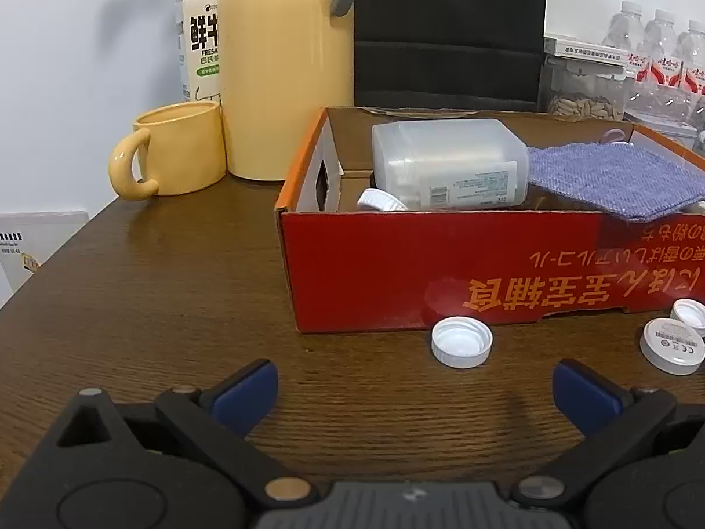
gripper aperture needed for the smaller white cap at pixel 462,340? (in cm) Roughly 3.0 cm.
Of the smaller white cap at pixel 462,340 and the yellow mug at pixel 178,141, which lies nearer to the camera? The smaller white cap.
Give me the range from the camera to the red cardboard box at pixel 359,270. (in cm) Roughly 19.9 cm.
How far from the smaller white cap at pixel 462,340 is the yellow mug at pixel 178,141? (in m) Roughly 0.323 m.
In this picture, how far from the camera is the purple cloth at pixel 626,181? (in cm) Roughly 22.2 cm.
